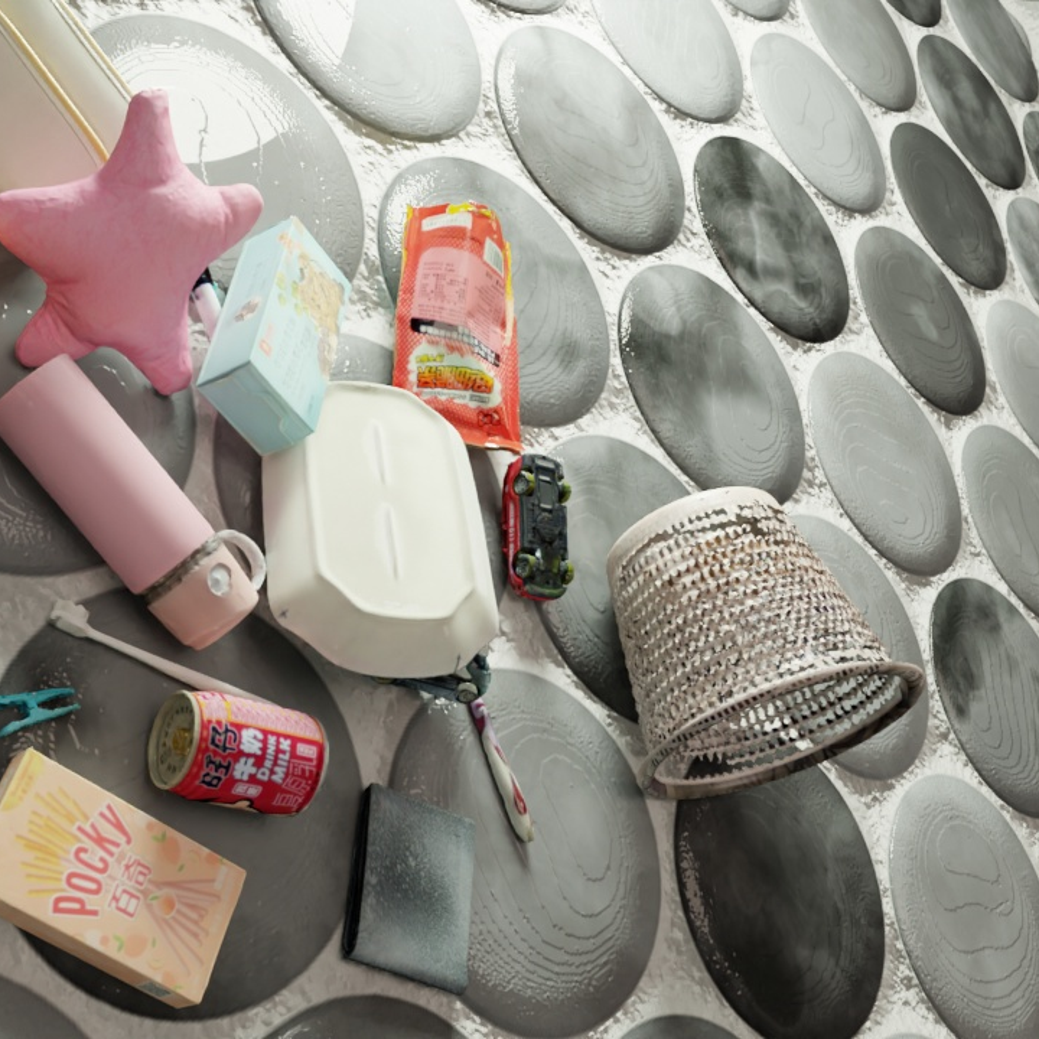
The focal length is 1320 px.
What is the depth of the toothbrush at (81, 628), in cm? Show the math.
Edges: (53, 606), (273, 704)
Actual span across the view ≈ 15.3 cm
Span in the image = √((273 − 53)² + (704 − 606)²) = 241 px
Distance = focal length × actual span ÷ span in the image = 1320 × 15.3 ÷ 241 = 83.8 cm
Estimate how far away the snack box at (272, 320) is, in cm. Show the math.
Edges: (312, 235), (244, 440)
Actual span across the view ≈ 15.4 cm
Span in the image = √((312 − 244)² + (440 − 235)²) = 216 px
Distance = focal length × actual span ÷ span in the image = 1320 × 15.4 ÷ 216 = 94.1 cm
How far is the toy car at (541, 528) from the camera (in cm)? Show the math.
Edges: (533, 453), (539, 602)
Actual span across the view ≈ 12.0 cm
Span in the image = √((539 − 533)² + (602 − 453)²) = 149 px
Distance = focal length × actual span ÷ span in the image = 1320 × 12.0 ÷ 149 = 106.3 cm
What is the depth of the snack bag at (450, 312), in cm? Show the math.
Edges: (458, 203), (469, 446)
Actual span across the view ≈ 20.0 cm
Span in the image = √((469 − 458)² + (446 − 203)²) = 243 px
Distance = focal length × actual span ÷ span in the image = 1320 × 20.0 ÷ 243 = 108.6 cm
